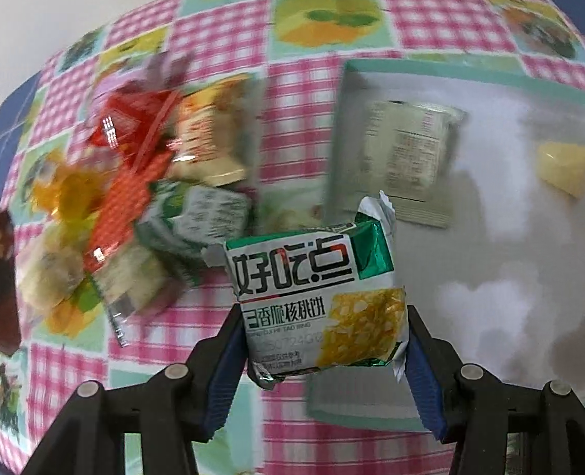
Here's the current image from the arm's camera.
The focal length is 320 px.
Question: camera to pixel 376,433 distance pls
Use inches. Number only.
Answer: 5.9

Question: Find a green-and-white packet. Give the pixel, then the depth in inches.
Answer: 320,292, 3.9 inches

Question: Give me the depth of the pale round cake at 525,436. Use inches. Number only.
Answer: No pale round cake in view

